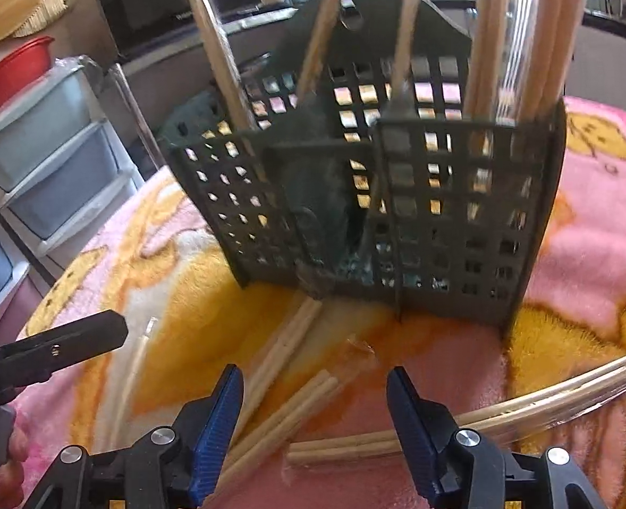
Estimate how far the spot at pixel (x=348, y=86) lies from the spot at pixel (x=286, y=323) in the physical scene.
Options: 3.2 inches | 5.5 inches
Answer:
5.5 inches
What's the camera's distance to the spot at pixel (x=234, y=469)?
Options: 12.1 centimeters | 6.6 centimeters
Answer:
12.1 centimeters
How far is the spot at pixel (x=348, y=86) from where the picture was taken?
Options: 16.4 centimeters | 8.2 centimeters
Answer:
16.4 centimeters
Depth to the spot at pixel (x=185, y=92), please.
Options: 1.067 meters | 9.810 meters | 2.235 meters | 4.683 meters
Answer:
1.067 meters
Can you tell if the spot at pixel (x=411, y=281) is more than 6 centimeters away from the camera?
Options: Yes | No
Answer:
Yes
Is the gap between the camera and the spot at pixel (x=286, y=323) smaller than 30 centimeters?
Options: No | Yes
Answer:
Yes
